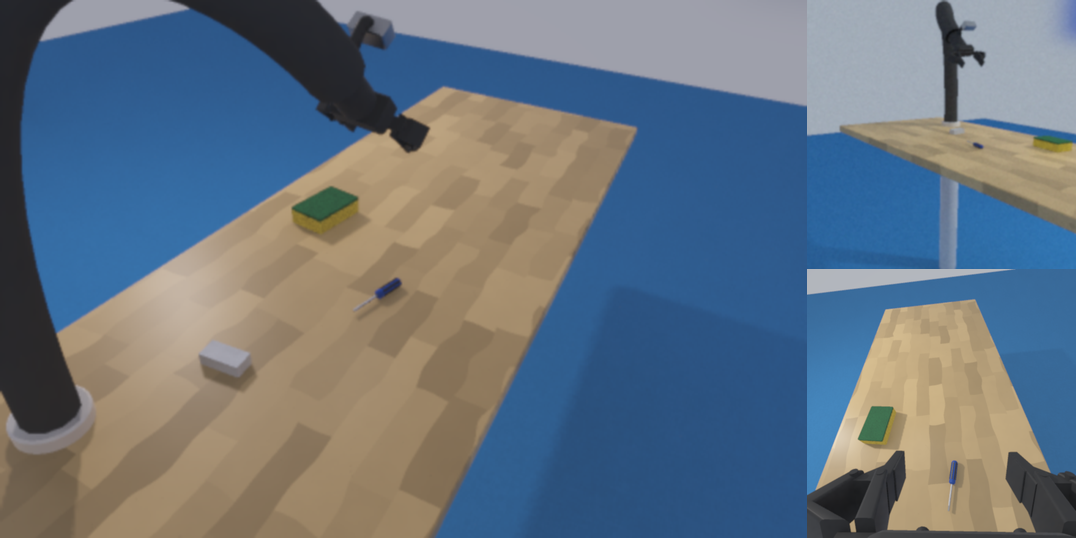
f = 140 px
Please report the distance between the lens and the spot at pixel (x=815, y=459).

Looks like 119.6cm.

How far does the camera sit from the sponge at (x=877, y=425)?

About 42.0cm from the camera.

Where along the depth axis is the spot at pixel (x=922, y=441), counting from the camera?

The depth is 41.8cm.

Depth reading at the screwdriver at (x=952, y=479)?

The screwdriver at (x=952, y=479) sits about 34.2cm away.

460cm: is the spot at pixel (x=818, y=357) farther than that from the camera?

no

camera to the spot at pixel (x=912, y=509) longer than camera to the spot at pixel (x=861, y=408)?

no

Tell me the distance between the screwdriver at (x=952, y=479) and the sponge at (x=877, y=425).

Looks like 25.6cm.

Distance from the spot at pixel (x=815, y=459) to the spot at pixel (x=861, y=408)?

About 113.5cm.

